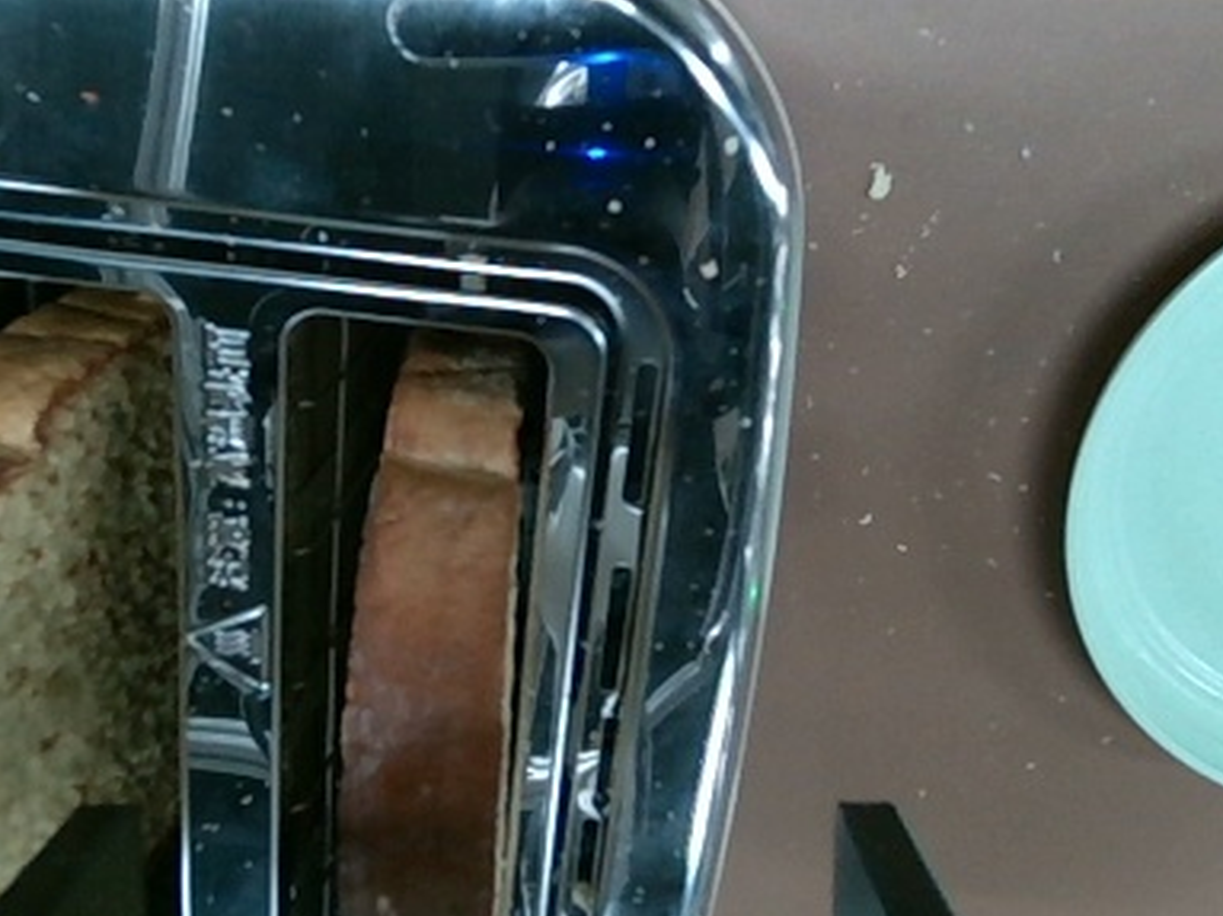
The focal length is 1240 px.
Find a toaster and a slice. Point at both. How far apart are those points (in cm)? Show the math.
Toaster: pixel (314, 100), depth: about 15.4 cm
Slice: pixel (435, 595), depth: about 14.6 cm
Offset across the image: about 6.2 cm
Depth offset = 15.4 - 14.6 = 0.8 cm
Total distance = sqrt(offset across the image^2 + depth offset^2) = sqrt(6.2^2 + 0.8^2) = 6.3 cm
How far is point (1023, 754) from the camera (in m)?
0.389
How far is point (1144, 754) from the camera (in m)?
0.386
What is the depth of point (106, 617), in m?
0.195
